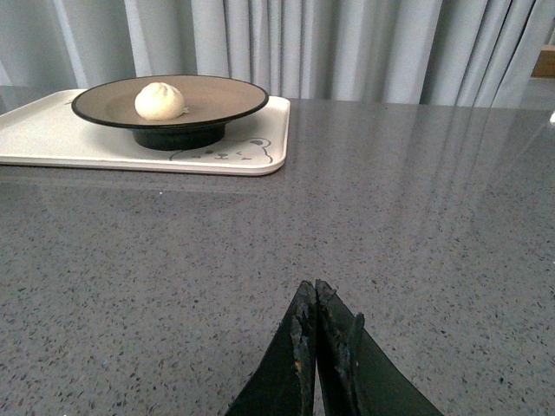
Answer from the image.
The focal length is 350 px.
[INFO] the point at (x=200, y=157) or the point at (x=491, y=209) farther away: point at (x=200, y=157)
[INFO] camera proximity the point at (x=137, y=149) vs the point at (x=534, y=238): point at (x=534, y=238)
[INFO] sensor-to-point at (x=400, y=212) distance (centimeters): 30
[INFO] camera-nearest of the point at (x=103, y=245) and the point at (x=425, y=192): point at (x=103, y=245)
